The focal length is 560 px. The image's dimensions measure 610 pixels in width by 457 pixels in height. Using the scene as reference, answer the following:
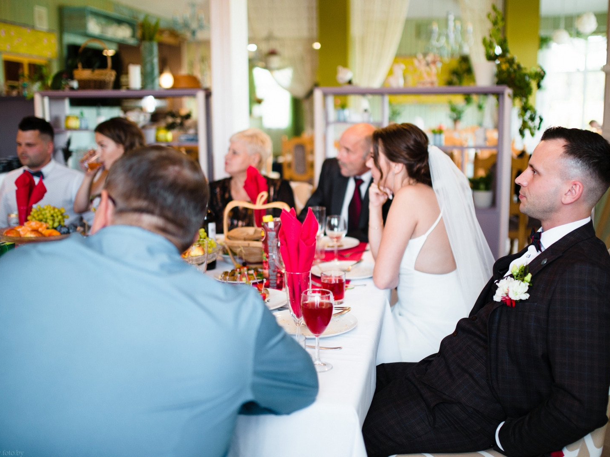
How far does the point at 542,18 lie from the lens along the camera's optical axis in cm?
1151

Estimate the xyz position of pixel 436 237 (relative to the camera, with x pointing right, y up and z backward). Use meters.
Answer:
(0.54, -0.04, -2.31)

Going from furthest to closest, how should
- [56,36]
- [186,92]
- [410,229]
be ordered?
1. [56,36]
2. [186,92]
3. [410,229]

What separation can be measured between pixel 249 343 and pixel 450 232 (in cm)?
151

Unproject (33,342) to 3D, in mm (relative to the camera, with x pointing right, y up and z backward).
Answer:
(-480, -202, -1005)

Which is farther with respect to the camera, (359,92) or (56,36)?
(56,36)

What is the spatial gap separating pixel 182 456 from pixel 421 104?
1159 cm

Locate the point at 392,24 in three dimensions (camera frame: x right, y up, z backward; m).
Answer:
(1.49, 3.47, -9.55)

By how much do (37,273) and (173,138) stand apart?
482 cm

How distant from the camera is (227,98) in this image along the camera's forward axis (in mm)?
4896

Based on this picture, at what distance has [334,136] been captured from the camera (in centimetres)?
606

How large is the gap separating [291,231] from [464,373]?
2.14 feet

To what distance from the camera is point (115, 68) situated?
22.0 ft

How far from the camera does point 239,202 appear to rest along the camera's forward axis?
8.07ft

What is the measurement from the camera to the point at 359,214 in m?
3.74

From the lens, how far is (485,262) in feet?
8.15

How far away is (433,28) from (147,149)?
8.91 m

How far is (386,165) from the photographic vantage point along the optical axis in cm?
256

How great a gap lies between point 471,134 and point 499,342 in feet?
24.8

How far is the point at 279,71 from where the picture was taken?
1137 centimetres

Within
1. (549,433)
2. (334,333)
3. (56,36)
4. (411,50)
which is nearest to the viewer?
(549,433)

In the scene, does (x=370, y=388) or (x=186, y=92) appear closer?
(x=370, y=388)

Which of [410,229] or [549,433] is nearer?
[549,433]
